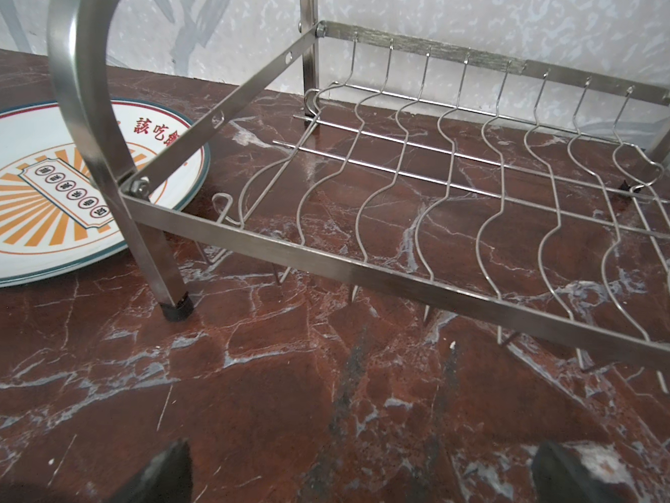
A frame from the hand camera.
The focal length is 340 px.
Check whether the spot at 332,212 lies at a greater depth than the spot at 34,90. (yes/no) No.
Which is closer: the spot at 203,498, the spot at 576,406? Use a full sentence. Of the spot at 203,498 and the spot at 576,406, the one in front from the camera's view is the spot at 203,498.
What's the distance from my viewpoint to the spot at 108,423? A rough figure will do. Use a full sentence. The distance between the camera and the spot at 108,423 comes out to 7 inches.
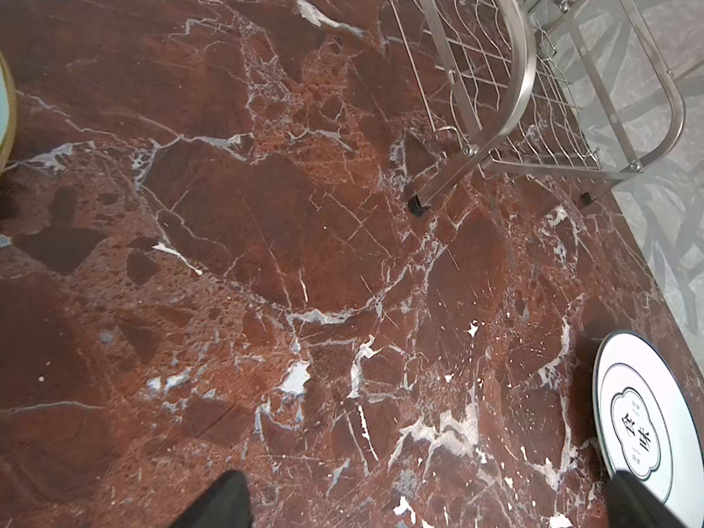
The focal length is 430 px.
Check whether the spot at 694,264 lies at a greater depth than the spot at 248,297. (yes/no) Yes.
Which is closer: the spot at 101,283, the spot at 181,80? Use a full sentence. Of the spot at 101,283 and the spot at 181,80, the one in front from the camera's view is the spot at 101,283.
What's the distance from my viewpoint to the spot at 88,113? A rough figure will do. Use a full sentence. The distance between the camera and the spot at 88,113 comes out to 10 inches.
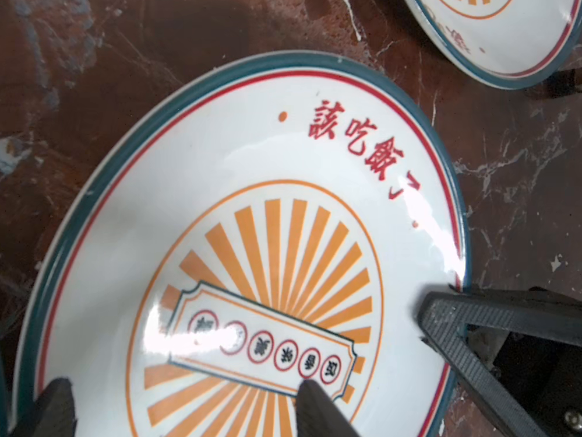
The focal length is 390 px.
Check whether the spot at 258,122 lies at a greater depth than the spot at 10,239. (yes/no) Yes.
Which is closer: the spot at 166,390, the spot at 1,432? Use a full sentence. Of the spot at 166,390 and the spot at 1,432, the one in front from the camera's view is the spot at 1,432.
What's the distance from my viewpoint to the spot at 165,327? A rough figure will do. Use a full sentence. The distance between the camera and the spot at 165,327 comes out to 5 inches.
